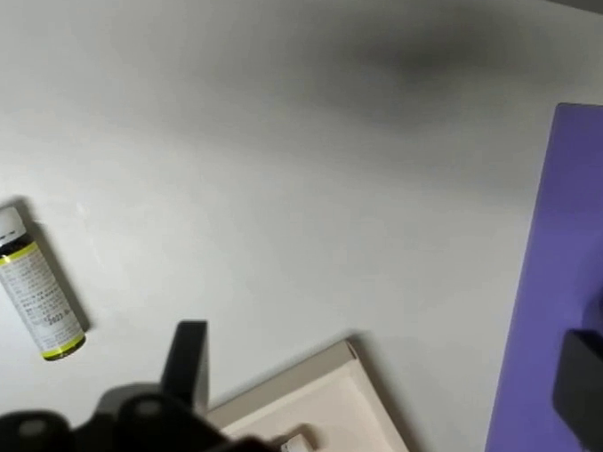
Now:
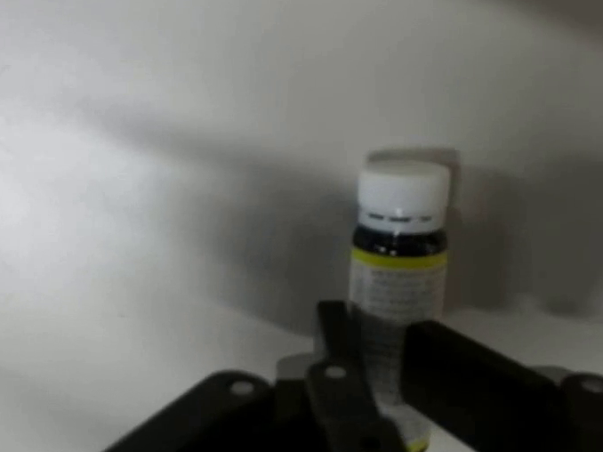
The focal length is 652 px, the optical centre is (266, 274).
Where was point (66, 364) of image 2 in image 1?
out of view
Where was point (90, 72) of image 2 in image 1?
out of view
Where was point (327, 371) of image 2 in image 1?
on the gripper
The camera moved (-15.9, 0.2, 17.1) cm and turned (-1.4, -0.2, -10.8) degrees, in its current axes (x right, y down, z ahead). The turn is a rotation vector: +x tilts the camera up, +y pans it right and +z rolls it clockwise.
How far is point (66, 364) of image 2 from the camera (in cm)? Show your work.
In image 1: out of view, so can't triangulate
Depth ~ 18.4 cm
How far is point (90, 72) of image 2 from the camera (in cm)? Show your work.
In image 1: out of view, so can't triangulate
Depth ~ 15.8 cm
